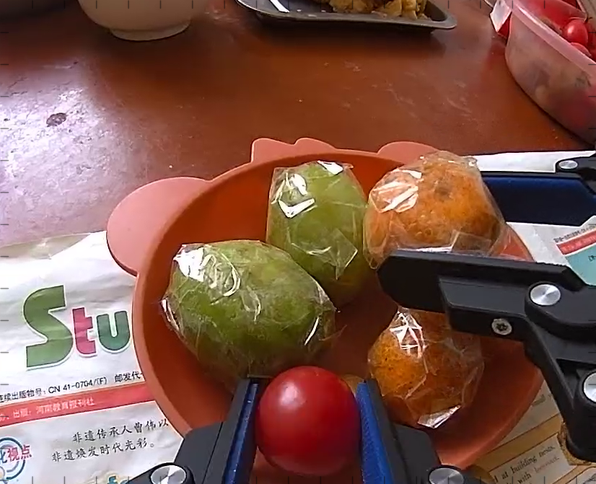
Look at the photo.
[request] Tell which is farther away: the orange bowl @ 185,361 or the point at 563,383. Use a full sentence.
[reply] Of the orange bowl @ 185,361 and the point at 563,383, the more distant from the viewpoint is the orange bowl @ 185,361.
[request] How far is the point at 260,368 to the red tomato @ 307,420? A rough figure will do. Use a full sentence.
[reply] The actual distance between the point at 260,368 and the red tomato @ 307,420 is close to 2 cm.
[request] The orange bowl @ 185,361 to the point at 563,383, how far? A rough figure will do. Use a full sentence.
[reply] From the orange bowl @ 185,361 to the point at 563,383 it is 10 cm.
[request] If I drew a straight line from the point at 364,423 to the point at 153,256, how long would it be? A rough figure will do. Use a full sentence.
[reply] The point at 364,423 and the point at 153,256 are 8 cm apart.
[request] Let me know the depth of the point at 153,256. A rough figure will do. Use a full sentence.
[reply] From the viewpoint of this photo, the point at 153,256 is 14 cm away.
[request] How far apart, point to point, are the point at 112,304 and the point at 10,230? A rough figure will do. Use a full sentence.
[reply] In the real scene, the point at 112,304 and the point at 10,230 are separated by 7 cm, point to point.
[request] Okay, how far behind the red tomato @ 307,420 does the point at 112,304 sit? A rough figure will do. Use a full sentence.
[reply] Subtracting the depth of the red tomato @ 307,420 from that of the point at 112,304 gives 5 cm.
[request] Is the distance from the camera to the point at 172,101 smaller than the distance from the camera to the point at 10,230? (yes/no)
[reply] no
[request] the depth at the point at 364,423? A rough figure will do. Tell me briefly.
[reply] The depth of the point at 364,423 is 10 cm.
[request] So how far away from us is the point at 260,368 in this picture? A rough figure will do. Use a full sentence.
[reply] From the look of it, the point at 260,368 is 12 cm from the camera.
